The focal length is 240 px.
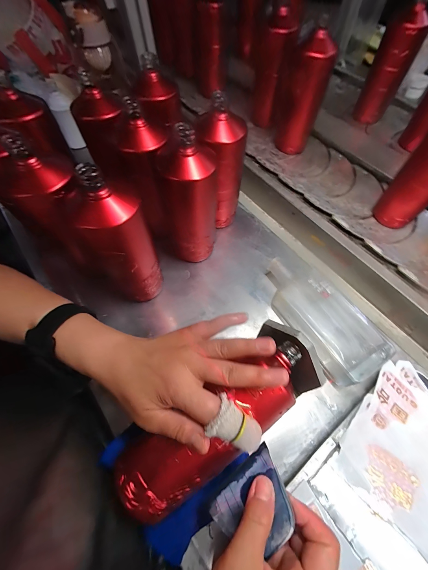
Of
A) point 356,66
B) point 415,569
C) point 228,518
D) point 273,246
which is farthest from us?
point 356,66

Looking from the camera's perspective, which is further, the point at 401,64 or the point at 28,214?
the point at 401,64

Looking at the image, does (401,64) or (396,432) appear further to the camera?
(401,64)

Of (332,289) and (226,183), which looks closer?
(332,289)

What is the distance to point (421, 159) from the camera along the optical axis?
36.6cm

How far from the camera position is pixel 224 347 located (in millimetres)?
213

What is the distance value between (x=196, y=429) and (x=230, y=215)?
0.389m

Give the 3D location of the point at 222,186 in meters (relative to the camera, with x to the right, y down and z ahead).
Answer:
(0.017, -0.164, 0.407)

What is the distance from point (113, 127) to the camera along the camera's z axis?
1.185 ft

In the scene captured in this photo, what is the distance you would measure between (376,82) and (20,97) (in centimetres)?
74.3

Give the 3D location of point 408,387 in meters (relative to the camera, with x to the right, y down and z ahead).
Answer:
(0.286, 0.152, 0.325)

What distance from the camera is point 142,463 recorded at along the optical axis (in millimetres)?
222

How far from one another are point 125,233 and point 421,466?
0.476m

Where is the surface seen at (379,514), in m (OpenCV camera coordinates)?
(0.201, 0.278, 0.261)

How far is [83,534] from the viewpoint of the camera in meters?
0.207

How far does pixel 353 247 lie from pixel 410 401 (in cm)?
26.6

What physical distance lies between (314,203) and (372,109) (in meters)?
0.388

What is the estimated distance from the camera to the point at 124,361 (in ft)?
0.734

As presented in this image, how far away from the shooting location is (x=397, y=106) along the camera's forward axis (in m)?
0.663

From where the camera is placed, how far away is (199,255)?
43.3 centimetres

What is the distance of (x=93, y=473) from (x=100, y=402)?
8.5cm

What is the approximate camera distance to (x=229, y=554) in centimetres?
16.0

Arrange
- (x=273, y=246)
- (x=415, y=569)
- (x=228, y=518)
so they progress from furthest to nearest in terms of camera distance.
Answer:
(x=273, y=246) → (x=415, y=569) → (x=228, y=518)
